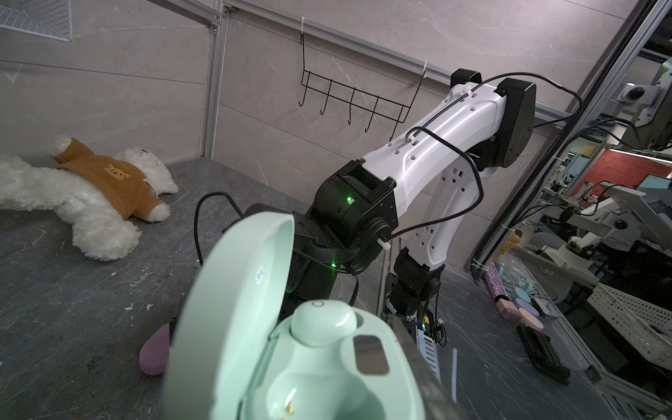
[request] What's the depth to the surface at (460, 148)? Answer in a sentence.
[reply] The surface at (460, 148) is at a depth of 28.2cm.
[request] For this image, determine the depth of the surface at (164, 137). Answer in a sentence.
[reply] From the look of it, the surface at (164, 137) is 71.9cm from the camera.
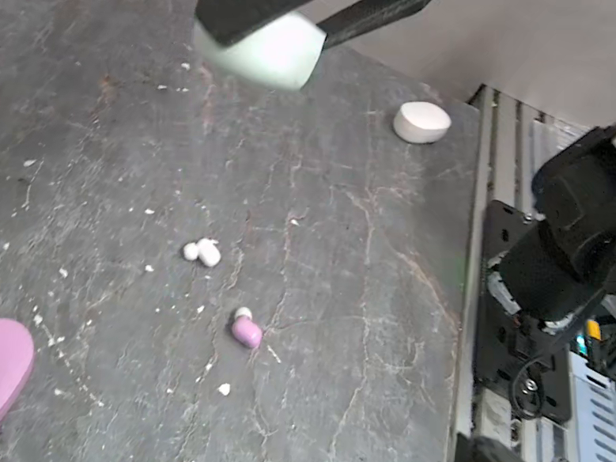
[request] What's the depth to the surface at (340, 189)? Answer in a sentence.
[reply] The surface at (340, 189) is at a depth of 51.6cm.
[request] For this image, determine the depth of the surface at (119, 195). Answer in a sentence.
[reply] From the look of it, the surface at (119, 195) is 41.1cm from the camera.
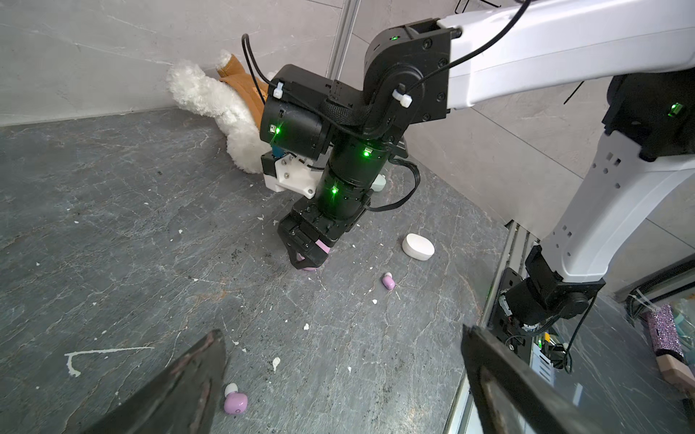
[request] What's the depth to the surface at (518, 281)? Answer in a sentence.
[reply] The surface at (518, 281) is at a depth of 51.1cm.
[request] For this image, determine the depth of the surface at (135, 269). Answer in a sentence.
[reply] From the look of it, the surface at (135, 269) is 29.7cm from the camera.
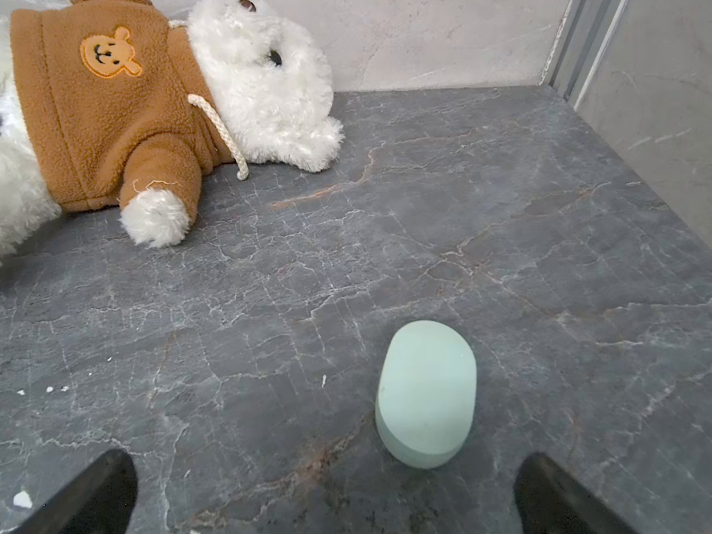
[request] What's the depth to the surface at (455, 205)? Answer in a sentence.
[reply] The surface at (455, 205) is at a depth of 29.3cm.
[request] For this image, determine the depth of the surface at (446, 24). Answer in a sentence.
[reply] From the look of it, the surface at (446, 24) is 40.4cm from the camera.
